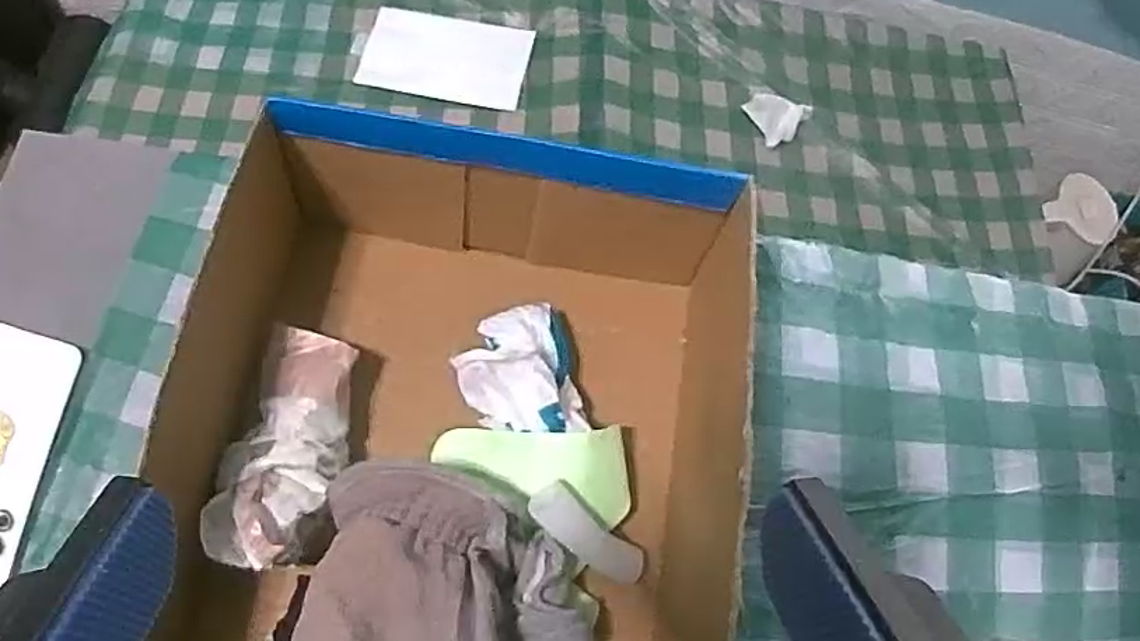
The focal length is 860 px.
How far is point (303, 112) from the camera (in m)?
0.387
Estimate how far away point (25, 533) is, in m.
0.391
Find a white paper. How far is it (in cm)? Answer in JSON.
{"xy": [433, 56], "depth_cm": 98.2}
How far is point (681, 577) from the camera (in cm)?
35.5
